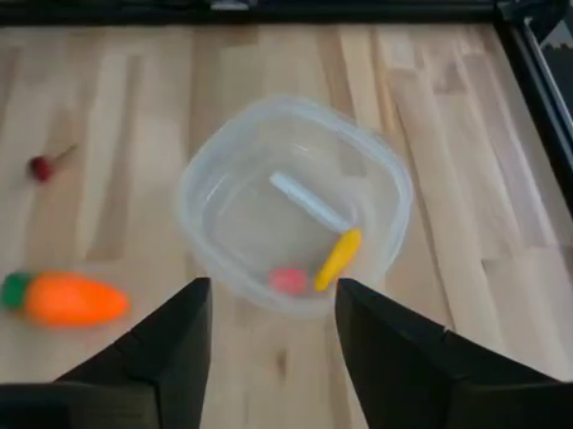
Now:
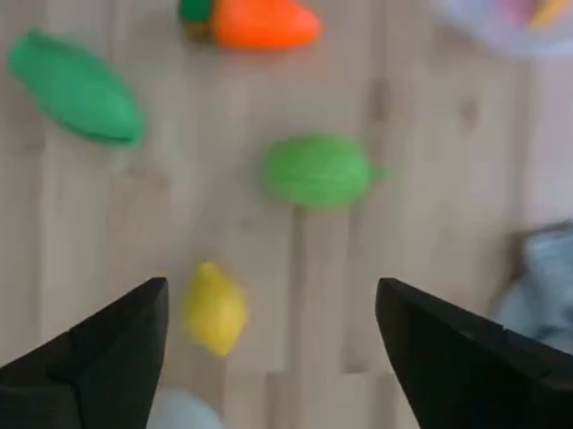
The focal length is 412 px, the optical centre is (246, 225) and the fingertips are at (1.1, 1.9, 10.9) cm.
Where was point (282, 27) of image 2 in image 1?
[87, 307]
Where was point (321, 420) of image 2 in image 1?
out of view
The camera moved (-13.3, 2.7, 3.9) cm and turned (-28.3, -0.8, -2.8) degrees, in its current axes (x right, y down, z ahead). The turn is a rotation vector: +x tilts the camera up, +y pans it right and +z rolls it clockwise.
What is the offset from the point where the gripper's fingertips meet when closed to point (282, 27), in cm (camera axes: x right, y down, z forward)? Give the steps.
In image 1: (87, 307)
Lens distortion: small
Without the rotation = (87, 307) rotated by (28.3, 0.8, 2.8) degrees = (90, 91)
Parallax in x = 90 - 282 = -192 px
Pixels from centre = 90 - 246 = -156 px
Depth = (focal length * move right - pixels from centre * move ahead) / parallax = (412 * (-13.3) - (-156) * 3.9) / (-192) = (-5479.6 - (-608.4)) / (-192) = -4871.2 / (-192) = 25.4 cm
Right of the camera: about 2.2 cm
Down from the camera: about -12.4 cm
Offset = (right, down, depth) - fingertips = (2.2, -12.4, 25.4) - (1.1, 1.9, 10.9) = (1.1, -14.3, 14.5) cm
Between the fingers? no
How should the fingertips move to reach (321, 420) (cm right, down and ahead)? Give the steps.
In image 1: out of view, so can't triangulate
Estimated depth: about 31.1 cm
Right of the camera: about 5.7 cm
Down from the camera: about 14.9 cm
Offset = (right, down, depth) - fingertips = (5.7, 14.9, 31.1) - (1.1, 1.9, 10.9) = (4.6, 13.0, 20.2) cm
Between the fingers? no
